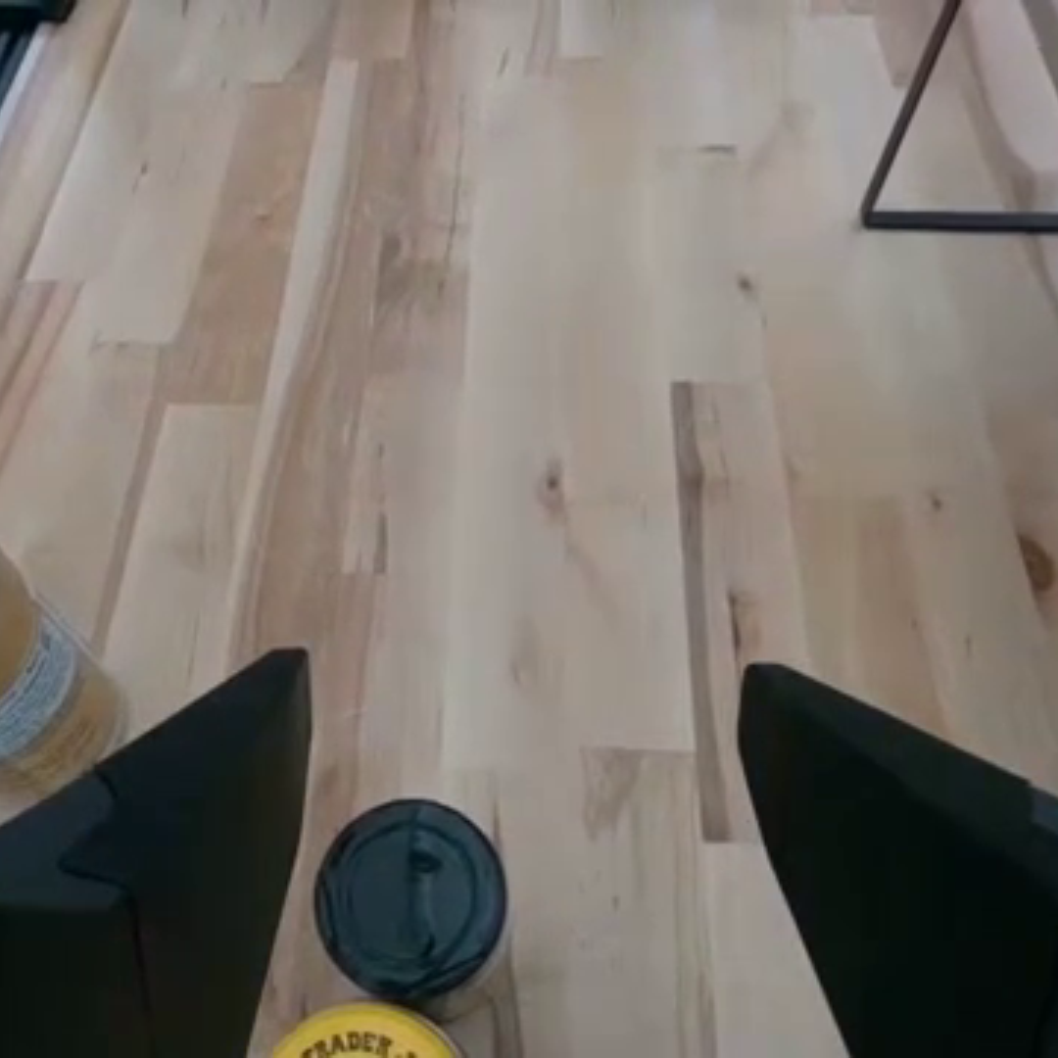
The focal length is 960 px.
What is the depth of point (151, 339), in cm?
44.5
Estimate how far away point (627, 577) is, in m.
0.372
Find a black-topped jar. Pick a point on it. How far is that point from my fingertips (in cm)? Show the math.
Where the fingertips would meet: at (535, 697), depth ~ 10.9 cm
Black-topped jar: at (409, 886), depth ~ 21.8 cm
Ahead = object depth - fingertip depth = 21.8 - 10.9 = 10.9 cm
Right of the fingertips ~ -1.8 cm
Down from the fingertips ~ 6.2 cm
Total distance = sqrt(ahead**2 + right**2 + down**2) = sqrt(10.9**2 + (-1.8)**2 + 6.2**2) = 12.7 cm
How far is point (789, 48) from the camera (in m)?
0.531
